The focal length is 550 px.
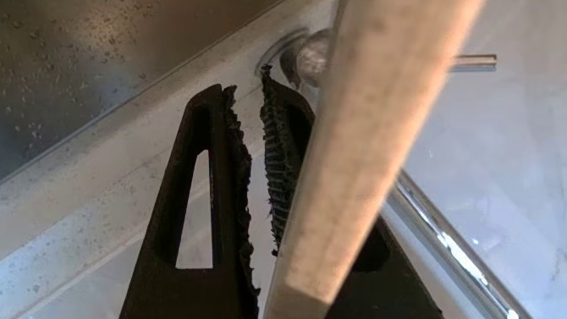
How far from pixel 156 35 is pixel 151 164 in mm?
102

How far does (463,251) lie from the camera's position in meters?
0.39

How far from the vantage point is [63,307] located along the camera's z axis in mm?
396

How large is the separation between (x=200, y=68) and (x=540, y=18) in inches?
12.83

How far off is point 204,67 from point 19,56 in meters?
0.13

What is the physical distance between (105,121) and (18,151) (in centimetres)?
6.0

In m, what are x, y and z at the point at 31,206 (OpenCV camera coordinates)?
(-0.168, 0.032, 0.347)

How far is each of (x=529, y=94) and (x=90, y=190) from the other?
37.1cm

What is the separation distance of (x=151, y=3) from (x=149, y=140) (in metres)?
0.10

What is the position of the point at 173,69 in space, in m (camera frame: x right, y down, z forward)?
(-0.075, -0.061, 0.364)

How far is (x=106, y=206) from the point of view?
41.0 centimetres

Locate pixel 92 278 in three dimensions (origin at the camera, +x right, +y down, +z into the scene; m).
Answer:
(-0.145, 0.091, 0.404)

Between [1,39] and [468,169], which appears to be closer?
[1,39]

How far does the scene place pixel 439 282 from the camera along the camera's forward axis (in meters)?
0.43

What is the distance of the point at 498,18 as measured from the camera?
511mm

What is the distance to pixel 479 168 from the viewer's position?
18.48 inches

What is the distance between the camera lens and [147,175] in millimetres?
416

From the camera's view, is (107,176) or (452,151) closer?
(107,176)

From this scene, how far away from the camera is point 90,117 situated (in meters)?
0.35

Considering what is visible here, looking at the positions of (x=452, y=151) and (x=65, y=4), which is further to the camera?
(x=452, y=151)

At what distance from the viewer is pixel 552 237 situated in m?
0.46
